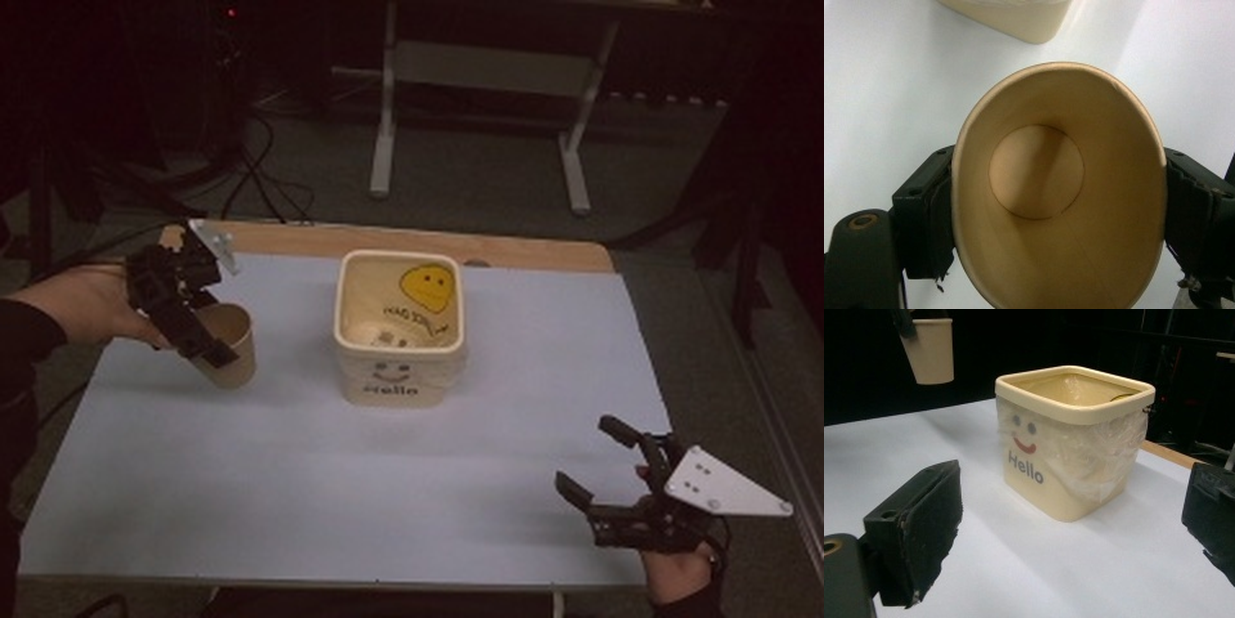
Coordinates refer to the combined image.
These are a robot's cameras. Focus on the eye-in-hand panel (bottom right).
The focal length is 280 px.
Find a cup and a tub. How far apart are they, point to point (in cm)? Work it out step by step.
Cup: pixel (931, 352), depth ≈ 37.1 cm
Tub: pixel (1071, 438), depth ≈ 28.4 cm
Difference across the image ≈ 21.7 cm
Depth difference = 37.1 − 28.4 = 8.7 cm
Distance = √(difference across the image² + depth difference²) = √(21.7² + 8.7²) = 23.4 cm
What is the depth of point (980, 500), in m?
0.372
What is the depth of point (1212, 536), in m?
0.082
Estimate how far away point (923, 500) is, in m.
0.072
